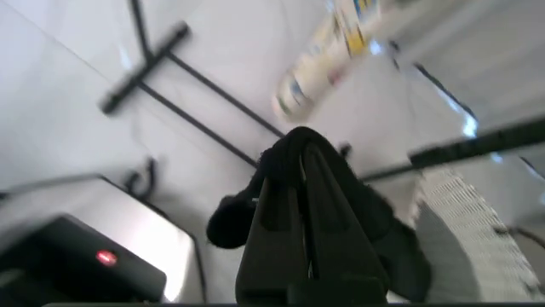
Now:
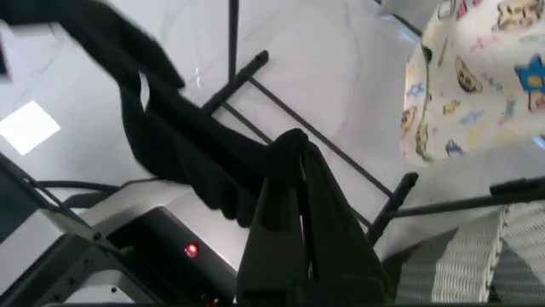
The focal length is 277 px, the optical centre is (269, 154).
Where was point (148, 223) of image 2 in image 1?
[49, 236]
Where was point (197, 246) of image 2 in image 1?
[114, 251]
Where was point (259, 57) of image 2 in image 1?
[179, 32]
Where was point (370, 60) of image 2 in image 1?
[299, 31]
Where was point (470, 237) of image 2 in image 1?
[393, 204]
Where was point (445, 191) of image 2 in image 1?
[376, 158]
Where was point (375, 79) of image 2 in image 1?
[304, 51]
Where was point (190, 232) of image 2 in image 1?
[104, 237]
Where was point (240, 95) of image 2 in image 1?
[160, 74]
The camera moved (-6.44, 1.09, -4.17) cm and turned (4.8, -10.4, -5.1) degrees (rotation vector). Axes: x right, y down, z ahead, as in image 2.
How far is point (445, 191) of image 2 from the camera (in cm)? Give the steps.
In image 1: (376, 158)
Lens distortion: small
With the camera's turn undone = (376, 158) rotated by (-4.8, 10.4, 5.1) degrees = (438, 196)
Parallax in x = 438 − 445 = -7 px, too small to triangulate
Estimated depth ≈ 104.6 cm
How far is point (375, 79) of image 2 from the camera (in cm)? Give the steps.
In image 1: (304, 51)
Lens distortion: small
With the camera's turn undone = (304, 51) rotated by (-4.8, 10.4, 5.1) degrees = (363, 79)
Parallax in x = 363 − 375 = -12 px
Pixels from centre = 363 − 269 = 94 px
Depth = (focal length × move right − pixels from centre × move ahead) / parallax = (277 × (-6.44) − 94 × (-4.17)) / (-12) = (-1783.88 − (-391.98)) / (-12) = -1391.9 / (-12) = 116.0 cm
